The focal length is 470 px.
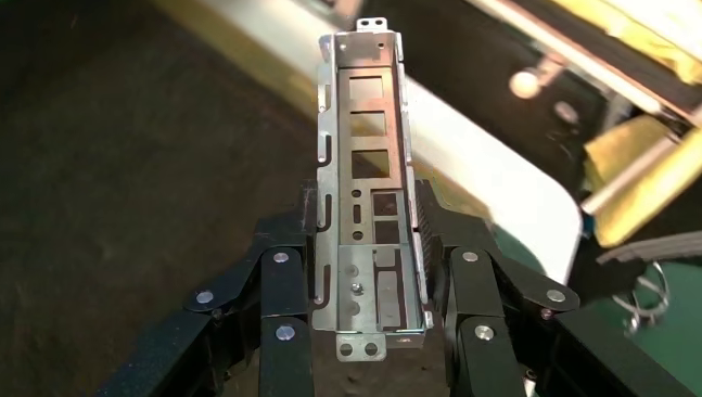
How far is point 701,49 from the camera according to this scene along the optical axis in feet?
2.522

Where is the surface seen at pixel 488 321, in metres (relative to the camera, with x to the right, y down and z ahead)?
(0.029, 0.026, 0.100)

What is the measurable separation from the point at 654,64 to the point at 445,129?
53.4 centimetres

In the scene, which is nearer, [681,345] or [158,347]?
[158,347]

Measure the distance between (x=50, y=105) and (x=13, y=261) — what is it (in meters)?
0.120

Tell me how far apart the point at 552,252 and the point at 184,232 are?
1.207 ft

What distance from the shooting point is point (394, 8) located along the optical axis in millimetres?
1350

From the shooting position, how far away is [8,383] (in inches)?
9.50

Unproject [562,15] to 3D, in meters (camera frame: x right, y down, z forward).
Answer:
(0.373, -0.322, 0.834)

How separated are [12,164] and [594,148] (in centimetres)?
108.7

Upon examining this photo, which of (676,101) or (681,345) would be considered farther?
(681,345)

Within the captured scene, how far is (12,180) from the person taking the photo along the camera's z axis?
291 mm

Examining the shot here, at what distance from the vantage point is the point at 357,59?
0.635 feet

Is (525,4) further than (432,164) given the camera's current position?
Yes

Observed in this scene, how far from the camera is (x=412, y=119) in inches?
20.29

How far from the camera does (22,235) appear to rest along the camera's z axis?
0.912 ft

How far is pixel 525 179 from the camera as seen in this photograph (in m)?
0.534

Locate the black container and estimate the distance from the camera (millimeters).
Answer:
(40, 179), 299 millimeters
